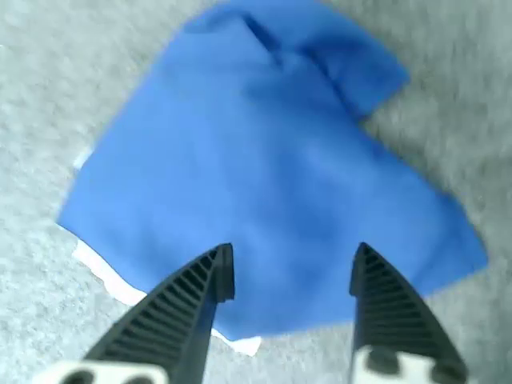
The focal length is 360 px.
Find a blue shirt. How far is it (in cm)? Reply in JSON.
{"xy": [264, 161], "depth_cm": 23.5}
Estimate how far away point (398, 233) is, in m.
0.23
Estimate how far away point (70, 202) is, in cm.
26.3
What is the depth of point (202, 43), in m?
0.24
